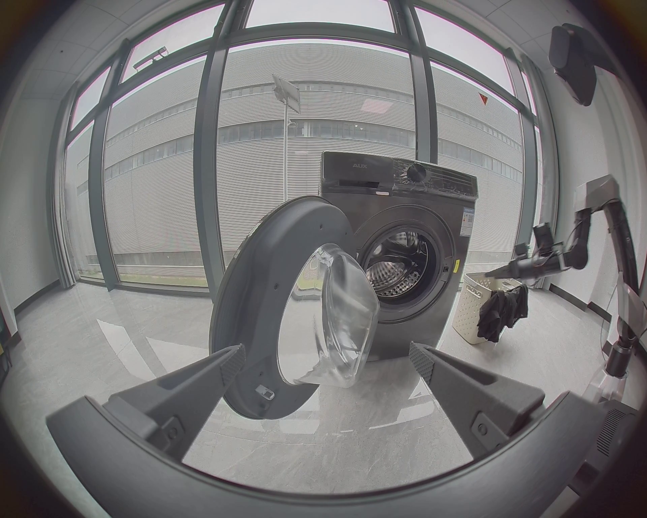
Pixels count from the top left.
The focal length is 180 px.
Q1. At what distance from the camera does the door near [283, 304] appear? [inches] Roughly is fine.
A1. 9

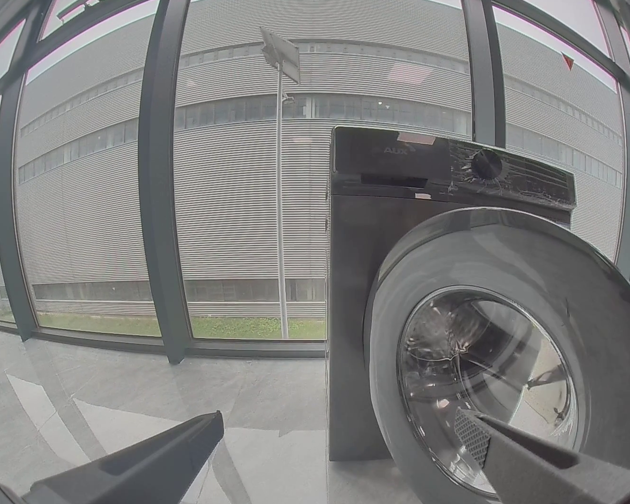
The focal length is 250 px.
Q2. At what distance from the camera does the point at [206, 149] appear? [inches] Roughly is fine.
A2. 41

